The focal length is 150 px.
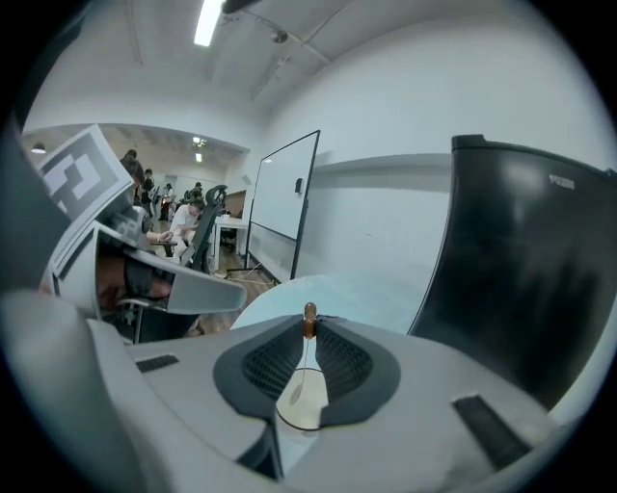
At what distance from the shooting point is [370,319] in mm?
411

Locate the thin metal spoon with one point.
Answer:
(295, 393)

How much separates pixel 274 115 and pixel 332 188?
212.2 cm

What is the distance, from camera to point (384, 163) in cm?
80.2

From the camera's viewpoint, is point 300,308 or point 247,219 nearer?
point 300,308

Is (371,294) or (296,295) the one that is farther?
(371,294)

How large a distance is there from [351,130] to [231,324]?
1830 millimetres

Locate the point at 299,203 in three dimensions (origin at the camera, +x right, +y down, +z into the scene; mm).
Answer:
(-81, -322, 1085)

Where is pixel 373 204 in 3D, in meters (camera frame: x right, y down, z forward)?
(0.439, -0.285, 0.940)

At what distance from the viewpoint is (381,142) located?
2.380 ft

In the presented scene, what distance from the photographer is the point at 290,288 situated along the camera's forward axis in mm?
543

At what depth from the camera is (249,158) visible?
2266 millimetres

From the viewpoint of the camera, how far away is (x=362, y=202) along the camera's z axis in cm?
100.2

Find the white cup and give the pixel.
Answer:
(310, 415)

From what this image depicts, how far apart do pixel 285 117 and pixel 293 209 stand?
64.31 inches

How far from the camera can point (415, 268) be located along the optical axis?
728 millimetres

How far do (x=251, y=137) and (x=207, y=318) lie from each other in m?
2.824

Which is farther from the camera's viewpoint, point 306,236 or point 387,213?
point 306,236

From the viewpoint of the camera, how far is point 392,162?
75.4cm
